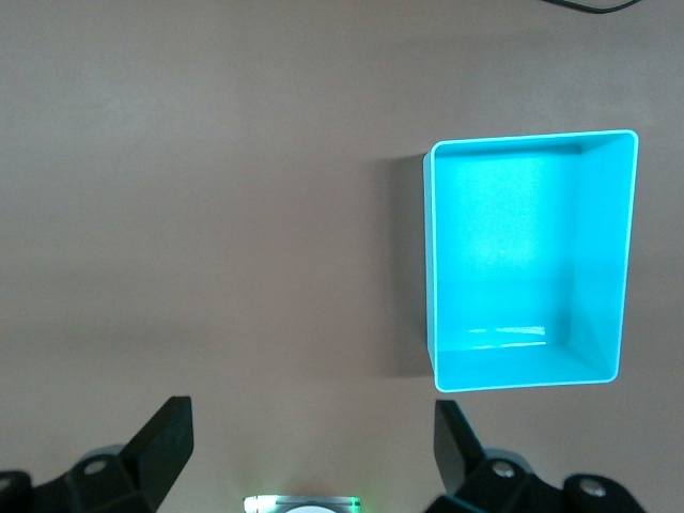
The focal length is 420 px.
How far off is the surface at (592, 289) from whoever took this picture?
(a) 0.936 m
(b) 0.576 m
b
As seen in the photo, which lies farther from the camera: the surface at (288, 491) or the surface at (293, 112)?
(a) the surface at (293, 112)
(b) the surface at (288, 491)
b
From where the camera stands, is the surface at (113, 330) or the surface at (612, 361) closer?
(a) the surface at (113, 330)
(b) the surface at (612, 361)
b
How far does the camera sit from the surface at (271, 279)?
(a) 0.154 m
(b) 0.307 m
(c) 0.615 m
c
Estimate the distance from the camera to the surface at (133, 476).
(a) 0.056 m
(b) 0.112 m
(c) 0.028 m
b
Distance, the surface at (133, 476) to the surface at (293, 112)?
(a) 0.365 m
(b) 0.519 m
b
